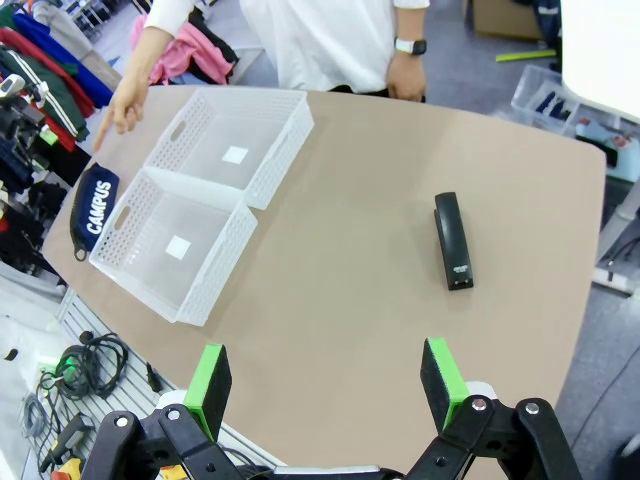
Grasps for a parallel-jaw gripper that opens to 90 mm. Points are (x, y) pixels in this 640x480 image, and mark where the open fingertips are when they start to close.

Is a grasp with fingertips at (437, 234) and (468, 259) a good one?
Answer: No

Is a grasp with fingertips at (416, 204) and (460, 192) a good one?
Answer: No

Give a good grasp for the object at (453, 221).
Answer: [[433, 248], [471, 240]]

